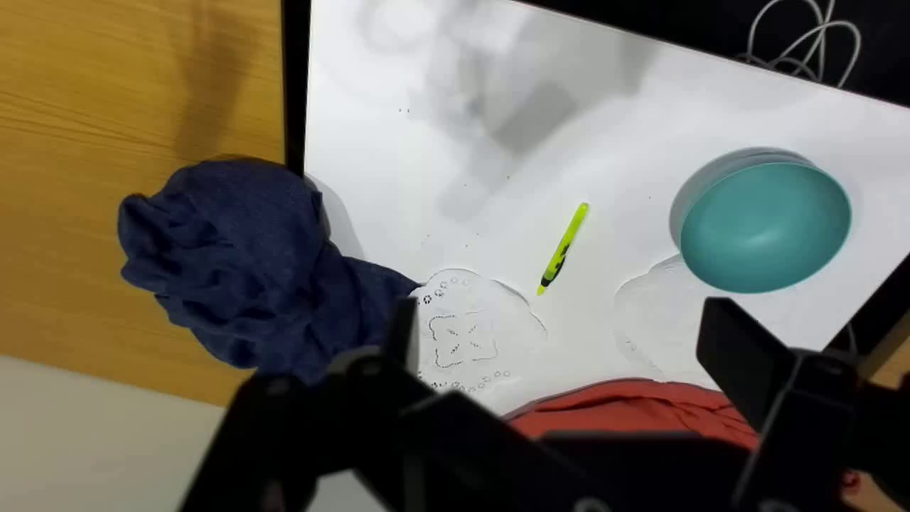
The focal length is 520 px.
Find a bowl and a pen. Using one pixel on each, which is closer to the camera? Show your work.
Bowl: pixel (759, 212), depth ≈ 63.2 cm
Pen: pixel (557, 260), depth ≈ 71.0 cm
Depths: 63.2 < 71.0
Answer: bowl
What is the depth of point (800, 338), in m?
0.73
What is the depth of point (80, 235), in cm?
81.7
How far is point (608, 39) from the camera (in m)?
0.55
